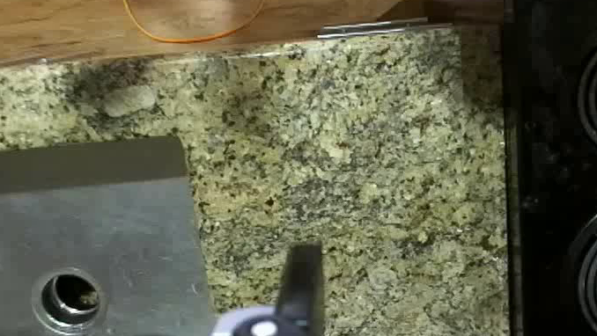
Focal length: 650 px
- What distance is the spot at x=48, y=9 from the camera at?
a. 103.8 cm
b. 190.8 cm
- b.
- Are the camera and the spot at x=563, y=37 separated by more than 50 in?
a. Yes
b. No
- b.
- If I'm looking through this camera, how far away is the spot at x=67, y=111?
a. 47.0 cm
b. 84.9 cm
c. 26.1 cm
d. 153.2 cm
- b.
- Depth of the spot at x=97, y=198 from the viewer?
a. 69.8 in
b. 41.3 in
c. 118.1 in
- b.
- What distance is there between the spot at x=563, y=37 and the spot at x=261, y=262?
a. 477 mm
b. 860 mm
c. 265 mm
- a.
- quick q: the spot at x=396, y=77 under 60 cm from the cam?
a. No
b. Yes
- a.
